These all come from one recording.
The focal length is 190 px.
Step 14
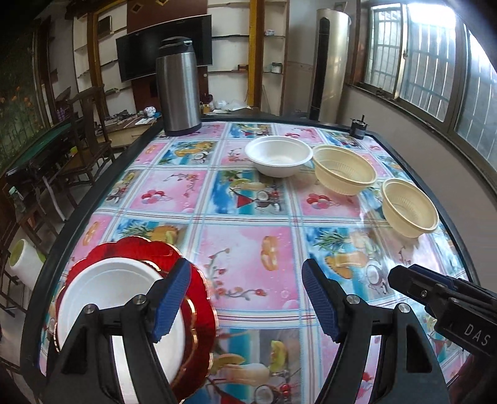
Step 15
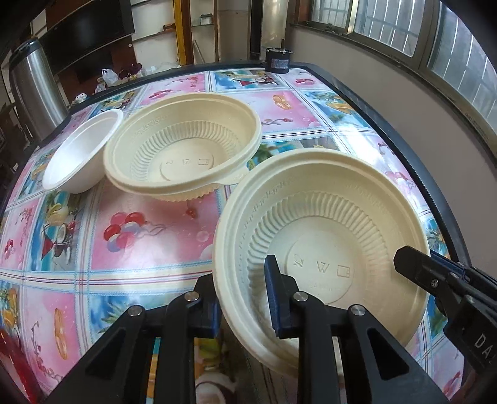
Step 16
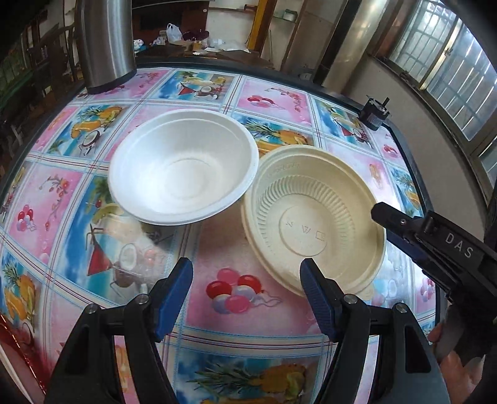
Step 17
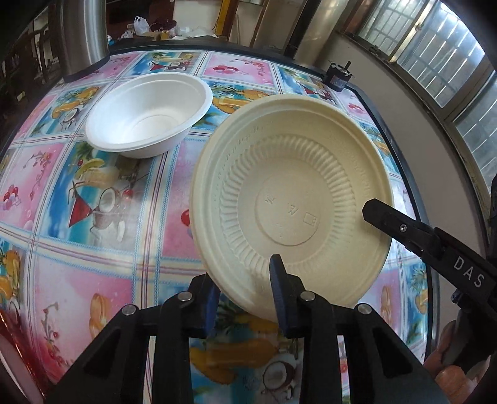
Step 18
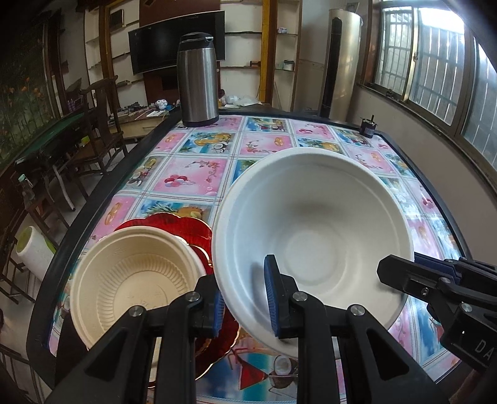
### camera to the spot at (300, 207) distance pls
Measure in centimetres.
I'd estimate 14.1 cm.

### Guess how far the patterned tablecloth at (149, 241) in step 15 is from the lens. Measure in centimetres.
It's about 14.2 cm away.

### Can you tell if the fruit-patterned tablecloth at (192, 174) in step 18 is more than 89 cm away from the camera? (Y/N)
N.

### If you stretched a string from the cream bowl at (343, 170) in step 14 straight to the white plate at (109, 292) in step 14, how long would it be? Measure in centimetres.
About 47.5 cm.

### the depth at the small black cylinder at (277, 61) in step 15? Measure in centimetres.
Roughly 32.8 cm.

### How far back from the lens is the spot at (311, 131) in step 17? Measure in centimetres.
Approximately 13.2 cm.

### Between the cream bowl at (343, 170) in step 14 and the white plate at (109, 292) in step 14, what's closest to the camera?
Pretty sure it's the white plate.

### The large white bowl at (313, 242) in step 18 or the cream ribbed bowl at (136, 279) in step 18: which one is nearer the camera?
It looks like the large white bowl is nearer.

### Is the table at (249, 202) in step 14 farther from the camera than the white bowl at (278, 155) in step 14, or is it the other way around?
The white bowl sits farther back.

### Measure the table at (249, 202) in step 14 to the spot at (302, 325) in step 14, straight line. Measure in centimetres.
About 20.4 cm apart.

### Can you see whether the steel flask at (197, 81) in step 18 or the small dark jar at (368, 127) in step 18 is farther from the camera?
I'd go with the small dark jar.

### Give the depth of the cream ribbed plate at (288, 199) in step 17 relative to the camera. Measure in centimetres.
About 14.5 cm from the camera.

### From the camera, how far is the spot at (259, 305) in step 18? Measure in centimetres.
Estimated at 9.3 cm.

